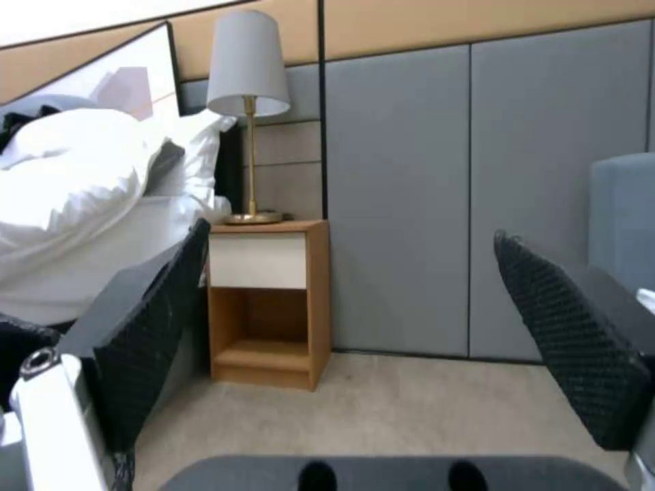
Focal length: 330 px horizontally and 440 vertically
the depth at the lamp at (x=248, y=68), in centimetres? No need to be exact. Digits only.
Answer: 113
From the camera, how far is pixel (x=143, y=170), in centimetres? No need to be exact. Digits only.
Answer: 91
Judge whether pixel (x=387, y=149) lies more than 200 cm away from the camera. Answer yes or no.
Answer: No.
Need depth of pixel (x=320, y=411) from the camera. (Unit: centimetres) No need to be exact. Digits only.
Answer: 102
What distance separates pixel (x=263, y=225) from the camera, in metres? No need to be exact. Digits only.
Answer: 1.16
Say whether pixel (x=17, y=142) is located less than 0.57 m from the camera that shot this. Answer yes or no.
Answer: No.
